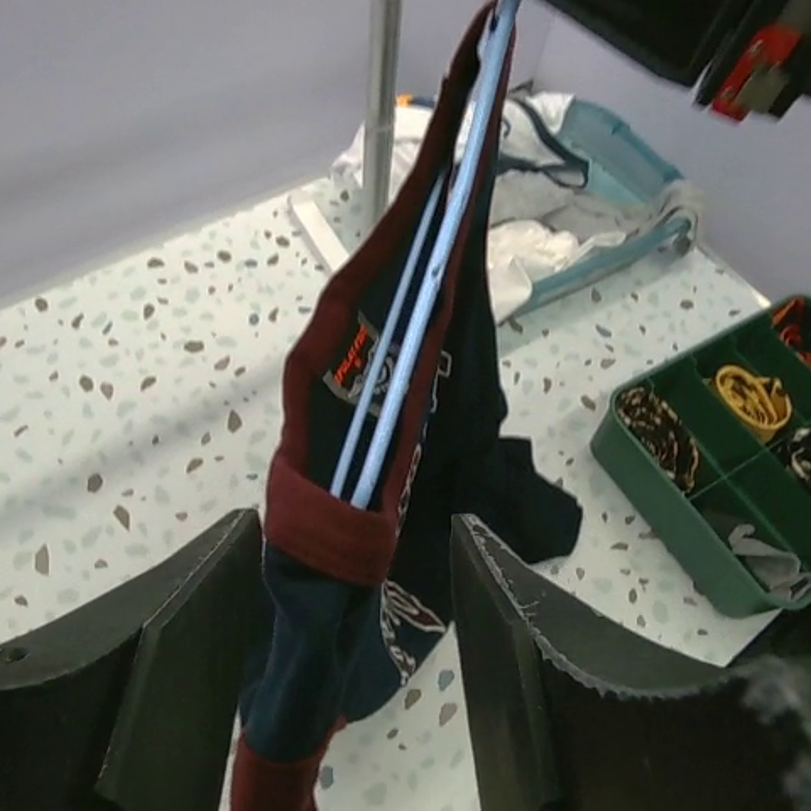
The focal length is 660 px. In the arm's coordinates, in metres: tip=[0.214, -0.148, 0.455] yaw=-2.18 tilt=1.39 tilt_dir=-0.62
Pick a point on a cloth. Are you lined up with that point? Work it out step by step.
Cloth: at (359, 607)
Going straight down, the gripper lands at: (333, 727)
Gap right in the image ≈ 0.003 m
Gap up in the image ≈ -0.014 m, ignoring height (the point only appears above the landing spot because of the viewpoint)
Image right, in the arm's axes = (cos(yaw), sin(yaw)) = (cos(-2.18), sin(-2.18)) = (-0.572, -0.820)
Image up, in the arm's axes = (-sin(yaw), cos(yaw)) = (0.820, -0.572)
Move = gap right · image right + gap up · image up = 0.003 · (-0.572, -0.820) + (-0.014) · (0.820, -0.572) = (-0.013, 0.006) m
Goal = tip + move = (0.214, -0.148) + (-0.013, 0.006) = (0.201, -0.142) m
Length of the move = √((-0.013)² + 0.006²) = 0.014 m
Lined up (within 0.02 m)? 0.014 < 0.02, so yes
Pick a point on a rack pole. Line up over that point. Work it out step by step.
Rack pole: at (377, 144)
Going straight down, the gripper lands at: (333, 727)
Gap right in the image ≈ 0.016 m
Gap up in the image ≈ 0.399 m
Image right, in the arm's axes = (cos(yaw), sin(yaw)) = (cos(-2.18), sin(-2.18)) = (-0.572, -0.820)
Image up, in the arm's axes = (-sin(yaw), cos(yaw)) = (0.820, -0.572)
Move = gap right · image right + gap up · image up = 0.016 · (-0.572, -0.820) + 0.399 · (0.820, -0.572) = (0.318, -0.241) m
Goal = tip + move = (0.214, -0.148) + (0.318, -0.241) = (0.532, -0.389) m
Length of the move = √(0.318² + (-0.241)²) = 0.399 m
Lined up before the move (within 0.02 m)? 0.399 ≥ 0.02, so no
